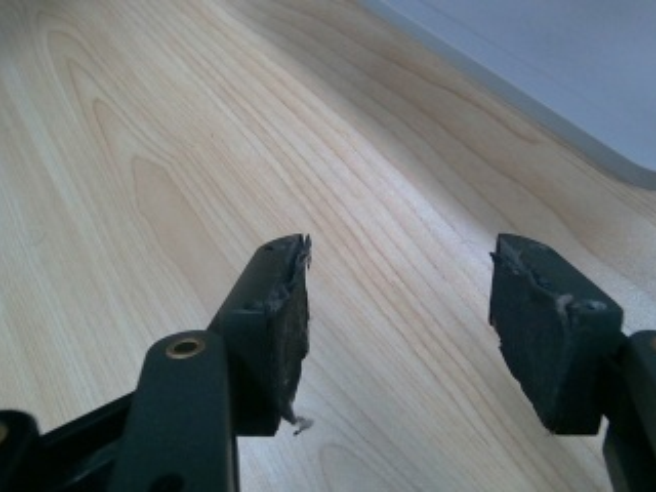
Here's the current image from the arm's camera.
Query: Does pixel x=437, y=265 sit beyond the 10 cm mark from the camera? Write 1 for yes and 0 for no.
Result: 1
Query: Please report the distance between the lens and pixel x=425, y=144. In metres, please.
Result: 0.174 m
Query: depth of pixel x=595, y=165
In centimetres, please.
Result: 14.5 cm
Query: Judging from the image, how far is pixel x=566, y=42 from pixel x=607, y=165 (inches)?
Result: 1.9 in
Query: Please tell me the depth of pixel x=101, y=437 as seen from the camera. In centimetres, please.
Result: 6.6 cm
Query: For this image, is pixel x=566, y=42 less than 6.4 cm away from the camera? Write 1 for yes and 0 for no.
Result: 0
